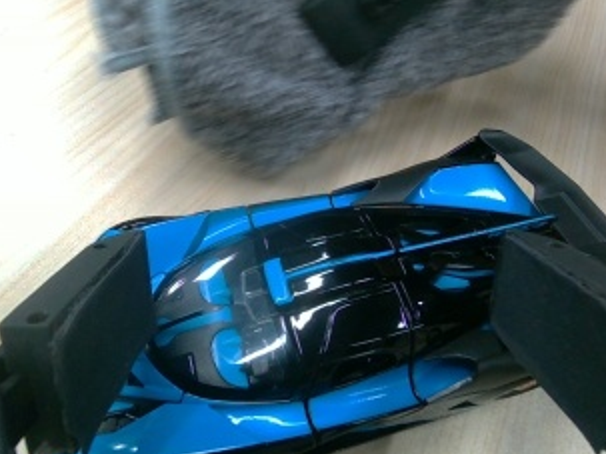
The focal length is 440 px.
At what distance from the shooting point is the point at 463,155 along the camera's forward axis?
0.14m

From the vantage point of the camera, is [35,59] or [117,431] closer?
[117,431]

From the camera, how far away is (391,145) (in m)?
0.18

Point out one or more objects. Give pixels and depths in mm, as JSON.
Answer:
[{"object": "blue-and-black car", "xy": [307, 319], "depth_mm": 94}]

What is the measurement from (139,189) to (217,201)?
29 millimetres

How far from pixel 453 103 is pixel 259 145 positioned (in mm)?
101

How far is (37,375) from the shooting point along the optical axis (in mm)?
58

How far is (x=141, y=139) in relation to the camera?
17.0cm

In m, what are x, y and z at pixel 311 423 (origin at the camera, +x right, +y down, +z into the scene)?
(0.002, 0.041, 0.090)

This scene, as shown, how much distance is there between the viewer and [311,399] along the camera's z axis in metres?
0.09

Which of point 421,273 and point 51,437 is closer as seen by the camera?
point 51,437

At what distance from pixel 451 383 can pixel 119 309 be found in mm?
72

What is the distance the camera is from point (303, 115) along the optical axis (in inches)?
5.56

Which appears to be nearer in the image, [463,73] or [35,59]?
[463,73]

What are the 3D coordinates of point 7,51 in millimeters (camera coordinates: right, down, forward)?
(-141, -84, 198)

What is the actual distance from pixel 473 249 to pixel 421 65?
0.07 metres

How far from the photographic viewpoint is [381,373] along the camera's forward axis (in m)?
0.10

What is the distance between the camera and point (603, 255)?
0.11 metres
